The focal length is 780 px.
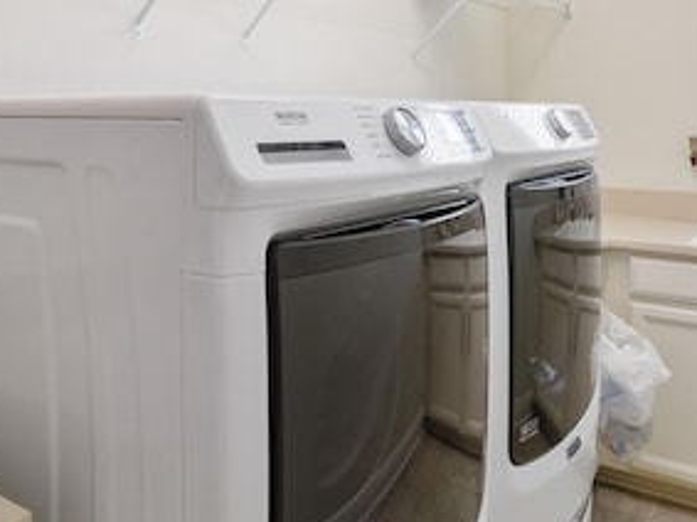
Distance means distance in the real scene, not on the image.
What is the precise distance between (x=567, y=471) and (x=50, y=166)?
1230 millimetres

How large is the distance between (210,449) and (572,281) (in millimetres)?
1053

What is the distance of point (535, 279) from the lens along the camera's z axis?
1494 millimetres

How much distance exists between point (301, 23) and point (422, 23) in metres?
0.69

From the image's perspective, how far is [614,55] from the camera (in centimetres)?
311

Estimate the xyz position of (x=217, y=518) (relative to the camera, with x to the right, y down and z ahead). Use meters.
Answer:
(-0.13, 0.25, 0.82)

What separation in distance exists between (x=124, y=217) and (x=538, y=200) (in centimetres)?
87

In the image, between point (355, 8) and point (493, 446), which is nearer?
point (493, 446)

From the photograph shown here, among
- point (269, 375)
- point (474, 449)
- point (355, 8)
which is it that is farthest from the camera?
point (355, 8)

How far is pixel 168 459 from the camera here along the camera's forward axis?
2.78 ft

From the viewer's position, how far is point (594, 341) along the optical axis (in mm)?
1851

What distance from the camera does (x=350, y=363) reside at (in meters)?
0.94

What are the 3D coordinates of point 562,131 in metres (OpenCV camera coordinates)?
(0.45, -0.28, 1.63)

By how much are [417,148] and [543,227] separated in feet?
1.88

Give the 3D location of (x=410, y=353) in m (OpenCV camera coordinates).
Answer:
(0.08, 0.12, 1.05)

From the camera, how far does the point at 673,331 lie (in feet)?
8.25

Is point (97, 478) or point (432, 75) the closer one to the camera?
point (97, 478)

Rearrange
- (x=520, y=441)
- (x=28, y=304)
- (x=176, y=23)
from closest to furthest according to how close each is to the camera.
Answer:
(x=28, y=304) → (x=520, y=441) → (x=176, y=23)

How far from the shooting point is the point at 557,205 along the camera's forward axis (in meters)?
1.56

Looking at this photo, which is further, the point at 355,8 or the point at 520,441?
the point at 355,8

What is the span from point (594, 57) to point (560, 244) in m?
1.86

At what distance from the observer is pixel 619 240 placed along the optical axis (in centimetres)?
259

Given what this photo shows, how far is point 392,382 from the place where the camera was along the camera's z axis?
40.2 inches
